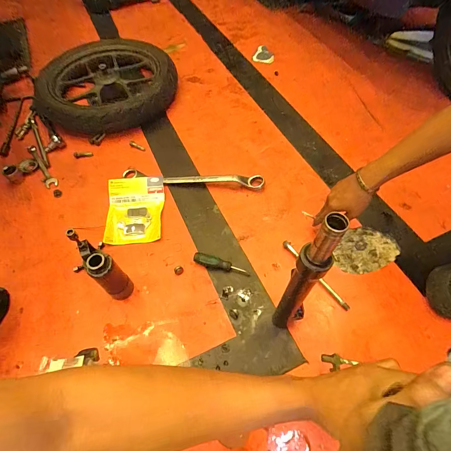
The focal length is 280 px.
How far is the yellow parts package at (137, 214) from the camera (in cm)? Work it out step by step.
Edges: (133, 177), (133, 244)
Actual size across the view ≈ 17.9 cm
Apparent size = 244 - 177 = 67 px
Distance = focal length * actual size / apparent size = 280 * 17.9 / 67 = 74.8 cm
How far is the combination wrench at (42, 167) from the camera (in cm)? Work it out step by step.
Edges: (32, 146), (53, 187)
Actual size across the view ≈ 14.6 cm
Apparent size = sqrt((53 - 32)^2 + (187 - 146)^2) = 46 px
Distance = focal length * actual size / apparent size = 280 * 14.6 / 46 = 88.9 cm
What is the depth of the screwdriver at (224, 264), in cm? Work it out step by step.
Edges: (193, 256), (249, 275)
Actual size across the view ≈ 13.8 cm
Apparent size = sqrt((249 - 193)^2 + (275 - 256)^2) = 59 px
Distance = focal length * actual size / apparent size = 280 * 13.8 / 59 = 65.5 cm
